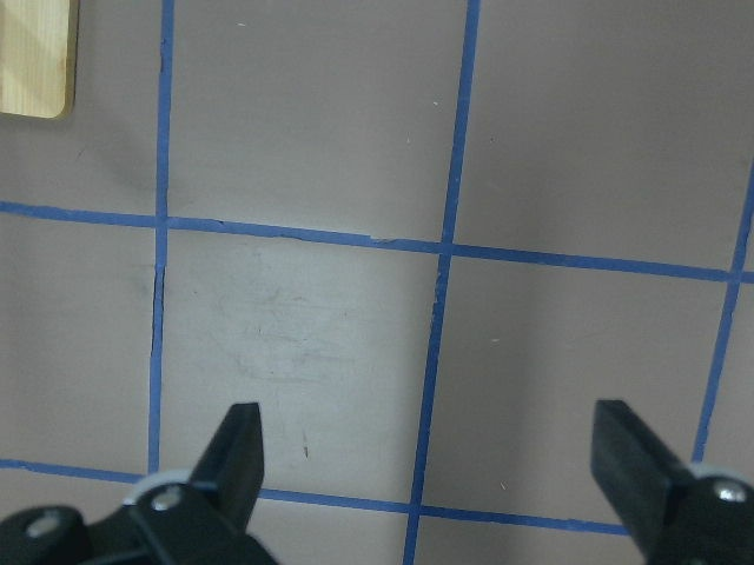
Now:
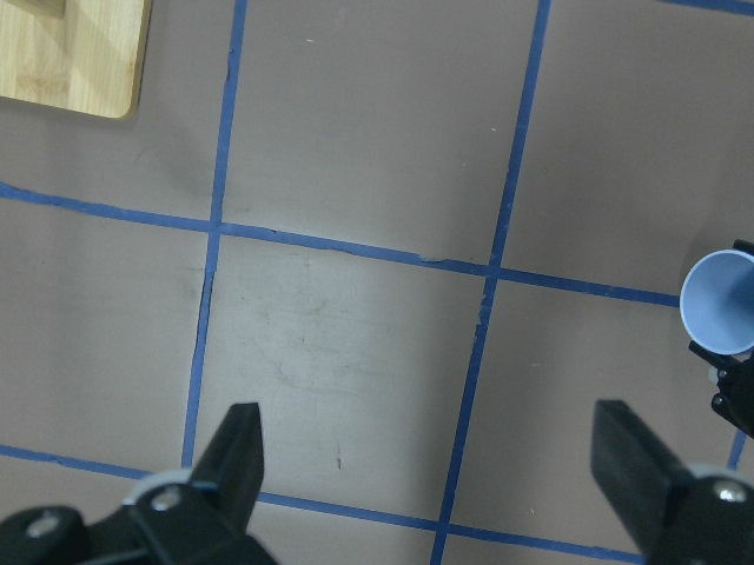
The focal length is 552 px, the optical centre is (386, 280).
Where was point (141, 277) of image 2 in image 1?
[92, 277]
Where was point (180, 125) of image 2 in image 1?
[118, 120]
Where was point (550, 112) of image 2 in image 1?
[492, 81]
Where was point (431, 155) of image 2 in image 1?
[374, 134]
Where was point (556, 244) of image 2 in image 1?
[508, 216]
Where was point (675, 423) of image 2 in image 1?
[641, 389]
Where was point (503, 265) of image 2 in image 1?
[456, 241]
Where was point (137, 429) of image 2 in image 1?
[101, 430]
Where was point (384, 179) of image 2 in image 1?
[328, 161]
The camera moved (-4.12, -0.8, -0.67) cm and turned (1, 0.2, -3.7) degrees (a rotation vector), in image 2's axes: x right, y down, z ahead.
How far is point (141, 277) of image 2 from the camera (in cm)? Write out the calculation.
In image 1: (92, 277)
Lens distortion: small
Corrected for the turn = (92, 277) rotated by (-1, -0.2, 3.7) degrees = (90, 268)
Shift in x = 90 - 141 = -51 px
Pixels from centre = 90 - 386 = -296 px
Depth = (focal length × move right - pixels from centre × move ahead) / shift = (552 × (-4.12) - (-296) × (-0.67)) / (-51) = (-2274.24 - 198.32) / (-51) = -2472.56 / (-51) = 48.5 cm
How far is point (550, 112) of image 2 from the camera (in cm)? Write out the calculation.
In image 1: (492, 81)
Lens distortion: small
Corrected for the turn = (492, 81) rotated by (-1, -0.2, 3.7) degrees = (502, 99)
Shift in x = 502 - 550 = -48 px
Pixels from centre = 502 - 386 = 116 px
Depth = (focal length × move right - pixels from centre × move ahead) / shift = (552 × (-4.12) - 116 × (-0.67)) / (-48) = (-2274.24 - (-77.72)) / (-48) = -2196.52 / (-48) = 45.8 cm
